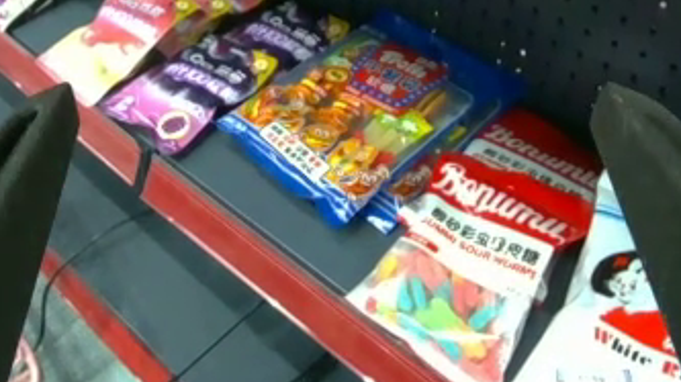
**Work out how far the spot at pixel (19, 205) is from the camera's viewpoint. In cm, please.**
About 9.6 cm.

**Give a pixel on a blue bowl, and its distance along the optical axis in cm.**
Can't see any blue bowl.

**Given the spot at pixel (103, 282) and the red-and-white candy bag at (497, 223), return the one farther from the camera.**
The spot at pixel (103, 282).

